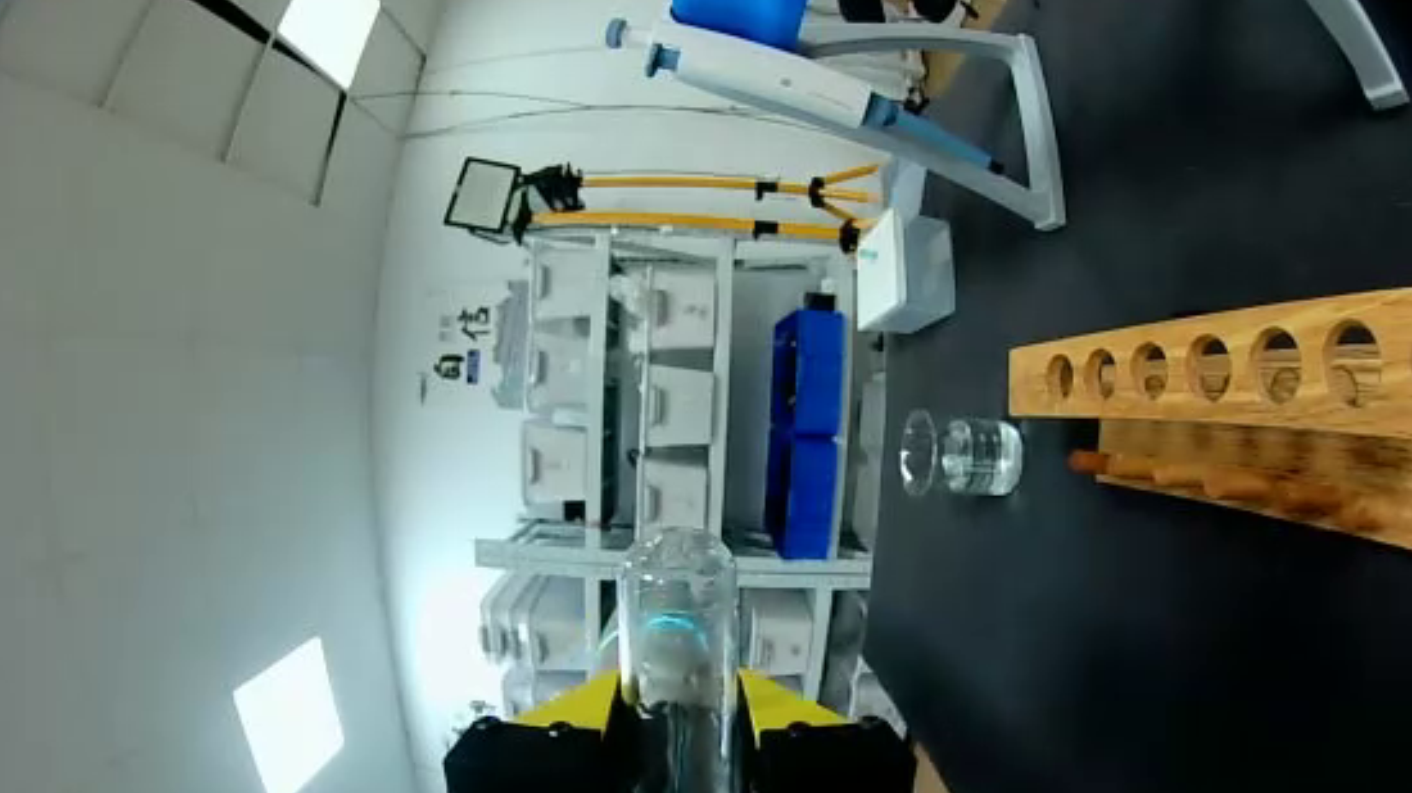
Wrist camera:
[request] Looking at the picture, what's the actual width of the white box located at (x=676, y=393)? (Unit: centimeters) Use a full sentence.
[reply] The physical width of the white box located at (x=676, y=393) comes out to 20.9 centimeters.
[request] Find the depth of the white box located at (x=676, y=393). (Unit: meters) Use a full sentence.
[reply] The estimated depth of the white box located at (x=676, y=393) from the camera is 1.731 meters.
